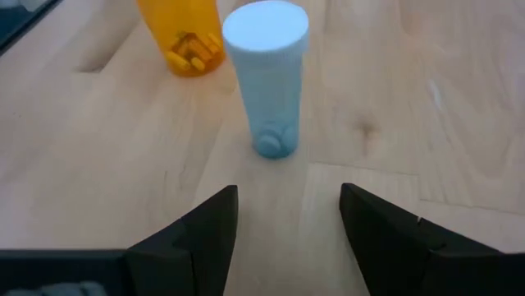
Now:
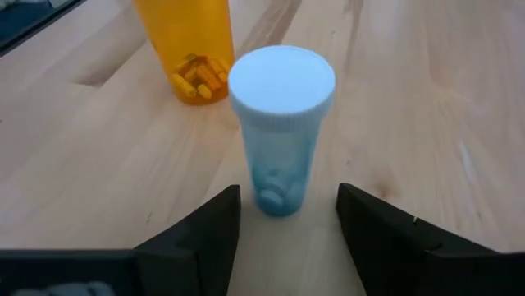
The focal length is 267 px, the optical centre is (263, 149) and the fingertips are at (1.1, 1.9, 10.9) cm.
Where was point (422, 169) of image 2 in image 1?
[399, 108]
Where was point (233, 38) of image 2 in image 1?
[219, 13]
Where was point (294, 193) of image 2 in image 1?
[289, 135]
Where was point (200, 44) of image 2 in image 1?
[189, 21]
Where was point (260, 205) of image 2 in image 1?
[260, 152]
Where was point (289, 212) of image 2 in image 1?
[286, 153]
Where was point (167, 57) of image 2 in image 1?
[161, 35]
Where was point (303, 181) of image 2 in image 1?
[296, 123]
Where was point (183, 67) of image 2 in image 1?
[175, 44]
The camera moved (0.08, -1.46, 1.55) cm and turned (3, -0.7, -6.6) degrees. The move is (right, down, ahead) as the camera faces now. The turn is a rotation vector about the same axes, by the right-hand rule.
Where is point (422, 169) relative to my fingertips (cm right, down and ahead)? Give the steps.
In image 1: (399, 108)
Lens distortion: small
With the camera's turn undone = (399, 108) rotated by (-3, 0.7, 6.6) degrees = (405, 138)
Parallax in y = 138 - 169 = -31 px
Pixels from centre = 138 - 149 = -11 px
Depth = (focal length · move down - pixels from centre · move ahead) / parallax = (267 · (-1.46) - (-11) · 1.55) / (-31) = (-389.82 - (-17.05)) / (-31) = -372.77 / (-31) = 12.0 cm
Right of the camera ≈ 7.3 cm
Down from the camera ≈ 0.9 cm
From the fingertips = (right, down, depth) - fingertips = (7.3, 0.9, 12.0) - (1.1, 1.9, 10.9) = (6.2, -1.0, 1.1) cm
Would closing now pinch that exact spot? no
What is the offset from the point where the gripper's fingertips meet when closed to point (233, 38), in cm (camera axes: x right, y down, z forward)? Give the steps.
In image 1: (219, 13)
Lens distortion: small
With the camera's turn undone = (219, 13) rotated by (-3, 0.7, 6.6) degrees = (238, 27)
Parallax in y = 27 - 38 = -11 px
Pixels from centre = 27 - 149 = -122 px
Depth = (focal length · move down - pixels from centre · move ahead) / parallax = (267 · (-1.46) - (-122) · 1.55) / (-11) = (-389.82 - (-189.1)) / (-11) = -200.72 / (-11) = 18.2 cm
Right of the camera = (x - centre x) · depth / focal length = (233 - 263) · 18.2 / 267 = -2.0 cm
Down from the camera = (y - centre y) · depth / focal length = (38 - 149) · 18.2 / 267 = -7.6 cm
From the fingertips = (right, down, depth) - fingertips = (-2.0, -7.6, 18.2) - (1.1, 1.9, 10.9) = (-3.1, -9.5, 7.3) cm
Would closing now pinch that exact spot? no
